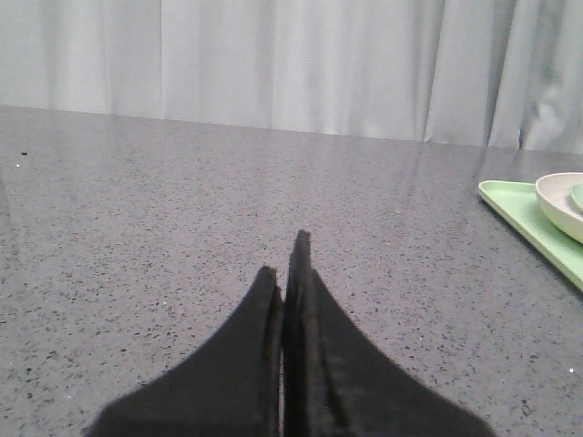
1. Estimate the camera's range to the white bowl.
About 49.3 centimeters
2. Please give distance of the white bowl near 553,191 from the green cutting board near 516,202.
About 4.2 centimeters
